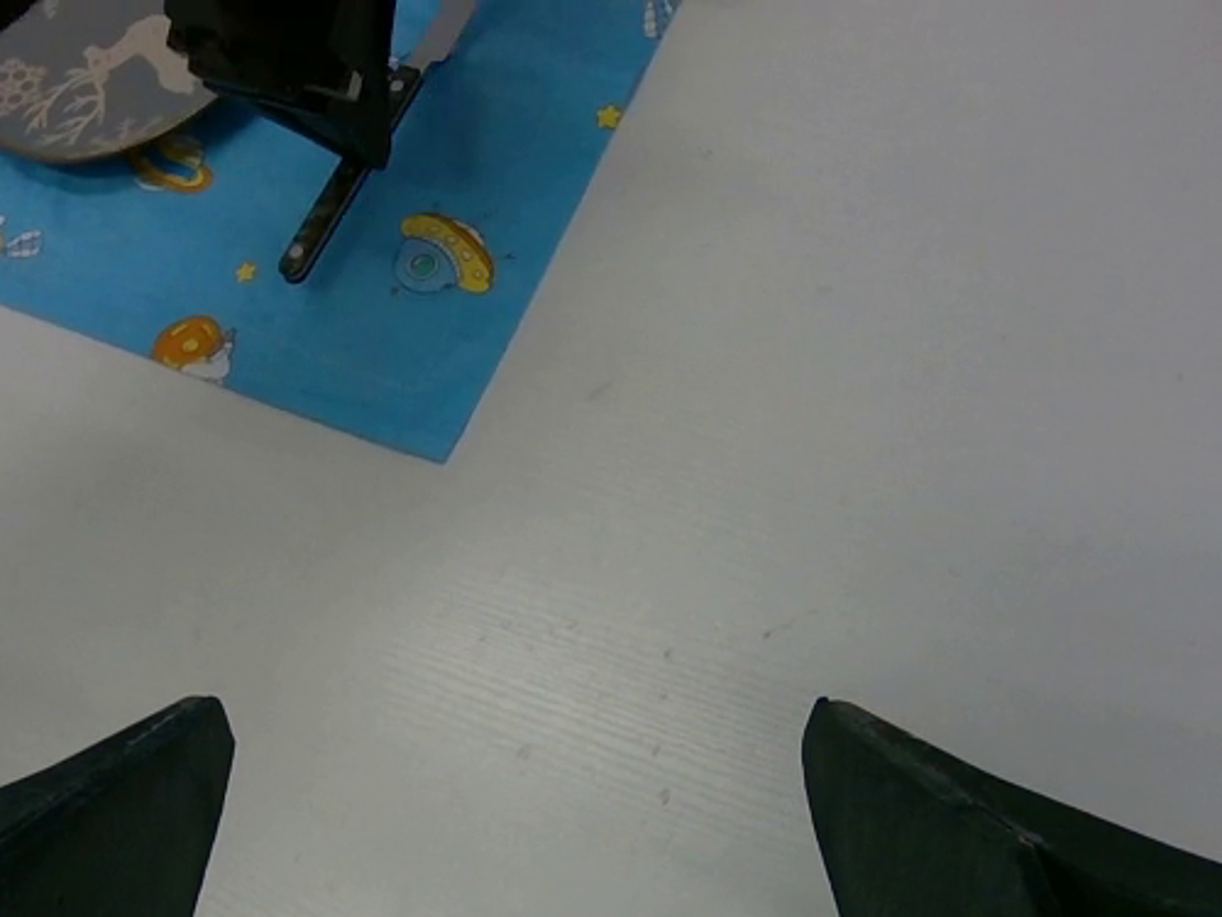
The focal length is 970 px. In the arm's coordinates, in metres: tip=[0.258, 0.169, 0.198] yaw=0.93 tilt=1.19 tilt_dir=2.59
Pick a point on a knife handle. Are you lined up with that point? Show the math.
Knife handle: pixel (316, 245)
Where the gripper would land, going straight down: (648, 820)
Gap right in the picture ≈ -0.132 m
Gap up in the picture ≈ 0.249 m
Picture right, in the arm's axes = (cos(yaw), sin(yaw)) = (cos(0.93), sin(0.93)) = (0.598, 0.802)
Picture up, in the arm's axes = (-sin(yaw), cos(yaw)) = (-0.802, 0.598)
Move = gap right × picture right + gap up × picture up = -0.132 × (0.598, 0.802) + 0.249 × (-0.802, 0.598) = (-0.279, 0.043) m
Goal = tip + move = (0.258, 0.169) + (-0.279, 0.043) = (-0.021, 0.212) m
Length of the move = √((-0.279)² + 0.043²) = 0.282 m
Lined up (within 0.02 m)? 0.282 ≥ 0.02, so no
